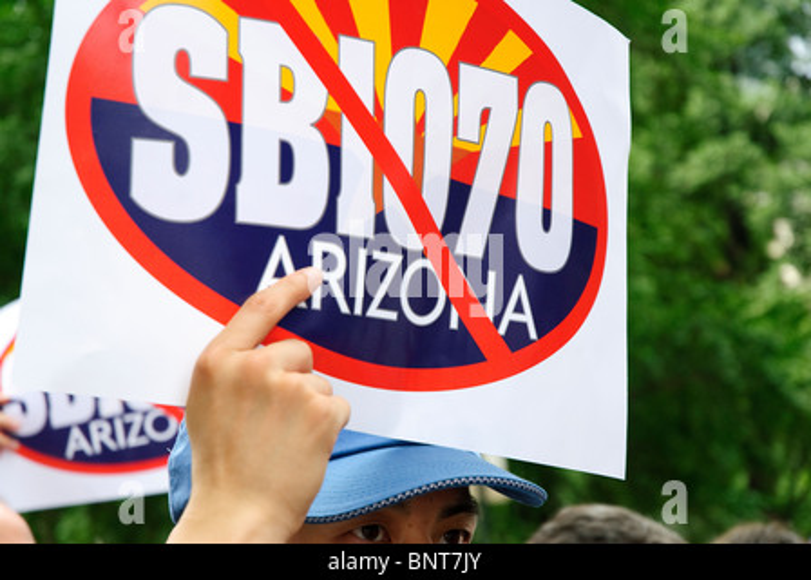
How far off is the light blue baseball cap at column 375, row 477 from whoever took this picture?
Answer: 96.0 centimetres
